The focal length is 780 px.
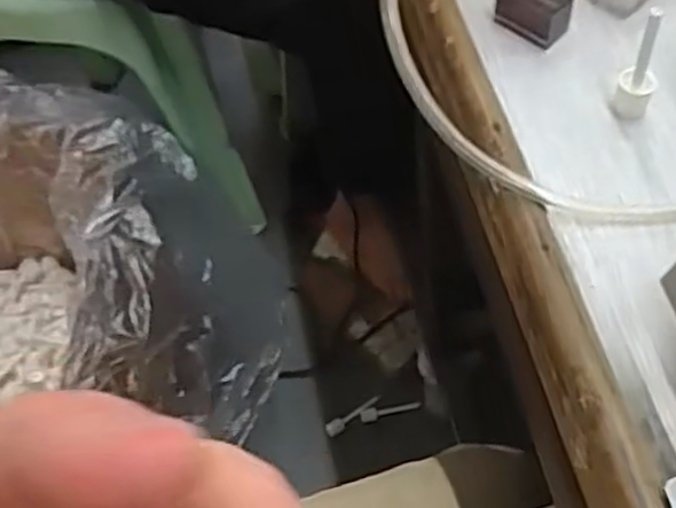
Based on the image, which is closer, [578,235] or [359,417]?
[578,235]

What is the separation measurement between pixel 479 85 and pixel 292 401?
30.64 inches

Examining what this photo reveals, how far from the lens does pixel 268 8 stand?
2.722 ft

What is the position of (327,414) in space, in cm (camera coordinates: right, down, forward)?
(-1.1, 22.4, 109.2)

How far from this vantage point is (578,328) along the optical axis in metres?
0.33

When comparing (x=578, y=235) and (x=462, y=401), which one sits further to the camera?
(x=462, y=401)

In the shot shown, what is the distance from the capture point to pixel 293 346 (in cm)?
113.1

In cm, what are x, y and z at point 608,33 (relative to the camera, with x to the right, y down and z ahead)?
(15.9, -13.0, 44.1)

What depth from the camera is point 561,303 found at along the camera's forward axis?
13.24 inches

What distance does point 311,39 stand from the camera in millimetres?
840

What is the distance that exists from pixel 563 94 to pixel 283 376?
786mm

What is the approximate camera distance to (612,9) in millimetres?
441

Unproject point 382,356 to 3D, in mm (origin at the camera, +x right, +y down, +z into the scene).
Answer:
(64, 143, 1083)

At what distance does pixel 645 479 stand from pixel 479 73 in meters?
0.23

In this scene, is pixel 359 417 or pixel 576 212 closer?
pixel 576 212

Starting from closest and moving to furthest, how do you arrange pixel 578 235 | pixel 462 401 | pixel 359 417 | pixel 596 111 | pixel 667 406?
pixel 667 406, pixel 578 235, pixel 596 111, pixel 462 401, pixel 359 417

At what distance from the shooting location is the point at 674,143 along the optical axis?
0.38m

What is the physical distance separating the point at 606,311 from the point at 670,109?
0.13 m

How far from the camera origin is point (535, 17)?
1.401 ft

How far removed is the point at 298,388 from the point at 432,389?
20.1 centimetres

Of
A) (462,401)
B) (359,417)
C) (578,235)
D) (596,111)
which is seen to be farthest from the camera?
(359,417)

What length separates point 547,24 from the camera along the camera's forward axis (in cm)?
42.3

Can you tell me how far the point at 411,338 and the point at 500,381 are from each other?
0.17 m
